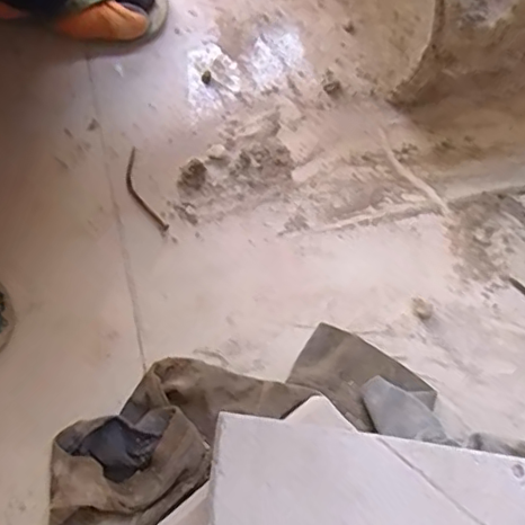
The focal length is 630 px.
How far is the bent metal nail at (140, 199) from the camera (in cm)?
61.8
